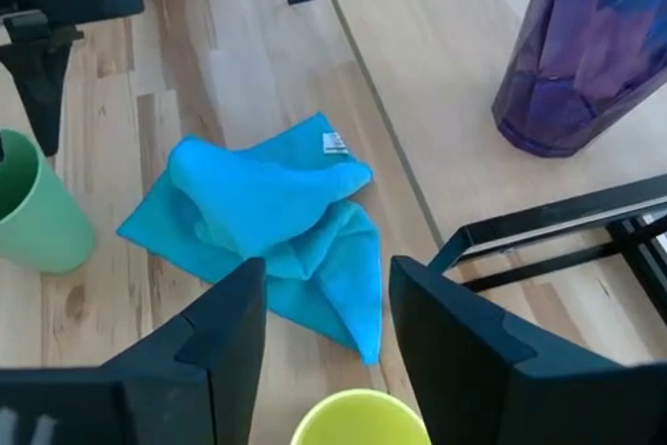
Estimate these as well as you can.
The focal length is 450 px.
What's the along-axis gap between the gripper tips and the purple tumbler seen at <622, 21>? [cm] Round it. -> 11
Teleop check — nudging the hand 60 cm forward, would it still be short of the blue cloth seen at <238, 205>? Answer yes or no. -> no
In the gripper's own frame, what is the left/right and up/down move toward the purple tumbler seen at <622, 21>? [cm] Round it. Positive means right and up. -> [13, 6]
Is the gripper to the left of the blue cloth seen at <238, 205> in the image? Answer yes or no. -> no
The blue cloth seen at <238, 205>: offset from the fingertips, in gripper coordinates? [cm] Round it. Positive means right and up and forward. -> [-5, -8, 24]
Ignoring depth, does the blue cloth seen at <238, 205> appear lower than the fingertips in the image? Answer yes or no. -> no
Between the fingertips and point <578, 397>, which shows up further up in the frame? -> the fingertips
